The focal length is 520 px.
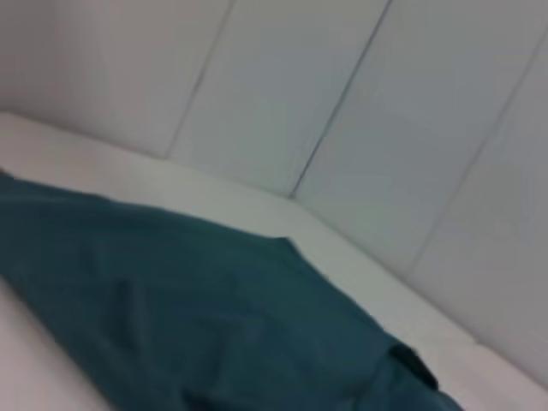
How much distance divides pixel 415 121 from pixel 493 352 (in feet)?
1.64

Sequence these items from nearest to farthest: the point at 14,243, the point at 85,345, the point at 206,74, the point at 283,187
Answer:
the point at 85,345 → the point at 14,243 → the point at 206,74 → the point at 283,187

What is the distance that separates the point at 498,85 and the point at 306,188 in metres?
0.50

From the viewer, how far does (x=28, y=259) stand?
0.47 m

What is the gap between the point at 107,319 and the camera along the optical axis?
433mm

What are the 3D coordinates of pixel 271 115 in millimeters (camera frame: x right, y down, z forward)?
(6, -216, 1200)

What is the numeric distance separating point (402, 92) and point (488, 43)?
0.20 meters

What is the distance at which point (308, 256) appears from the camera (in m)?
0.92

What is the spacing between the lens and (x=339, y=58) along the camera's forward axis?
1243 mm

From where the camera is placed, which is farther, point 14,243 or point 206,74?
point 206,74

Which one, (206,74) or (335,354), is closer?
(335,354)

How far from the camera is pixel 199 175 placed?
1121 millimetres

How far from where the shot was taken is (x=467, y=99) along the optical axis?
3.499 feet

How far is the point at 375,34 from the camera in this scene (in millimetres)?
1265

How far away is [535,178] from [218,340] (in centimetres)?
71.3

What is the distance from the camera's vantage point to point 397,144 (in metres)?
1.16

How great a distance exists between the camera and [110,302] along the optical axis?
0.46 m

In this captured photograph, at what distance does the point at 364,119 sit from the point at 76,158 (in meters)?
0.69

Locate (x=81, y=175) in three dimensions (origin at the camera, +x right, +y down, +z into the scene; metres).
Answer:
(-0.269, -0.049, 0.756)

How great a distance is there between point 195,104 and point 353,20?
0.43m

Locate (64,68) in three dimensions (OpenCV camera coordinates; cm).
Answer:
(-35.1, -24.3, 90.8)

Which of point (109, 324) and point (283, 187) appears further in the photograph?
point (283, 187)

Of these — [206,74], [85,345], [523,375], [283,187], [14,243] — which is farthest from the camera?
[283,187]
